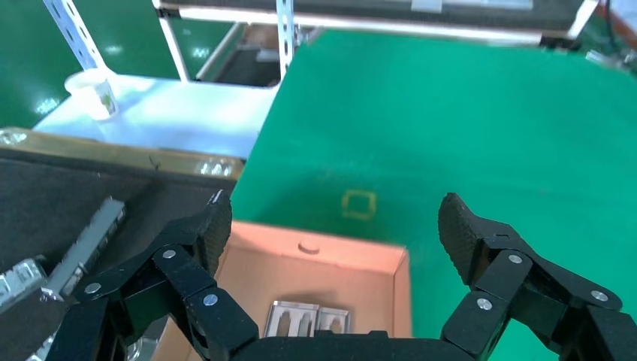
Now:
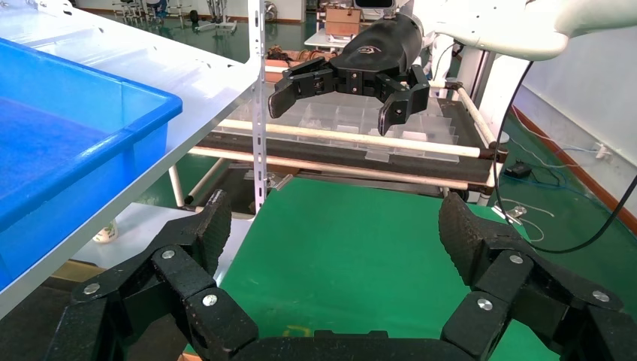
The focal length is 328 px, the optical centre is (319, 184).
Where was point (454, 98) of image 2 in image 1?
out of view
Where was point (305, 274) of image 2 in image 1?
[358, 134]
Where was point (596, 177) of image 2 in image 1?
out of view
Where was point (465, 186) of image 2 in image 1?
[538, 39]
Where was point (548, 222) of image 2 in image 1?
hidden
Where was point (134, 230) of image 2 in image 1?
[138, 105]
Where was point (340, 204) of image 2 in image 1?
[390, 56]
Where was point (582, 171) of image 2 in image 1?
out of view
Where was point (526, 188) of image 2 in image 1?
hidden
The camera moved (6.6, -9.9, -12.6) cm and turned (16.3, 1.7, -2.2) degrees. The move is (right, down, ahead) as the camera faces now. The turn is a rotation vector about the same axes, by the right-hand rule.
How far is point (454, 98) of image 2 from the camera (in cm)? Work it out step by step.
Match in image 1: out of view, so can't triangulate
Estimated depth ≈ 142.2 cm
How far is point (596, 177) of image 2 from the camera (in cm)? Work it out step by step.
Match in image 1: out of view, so can't triangulate
Estimated depth ≈ 231.2 cm
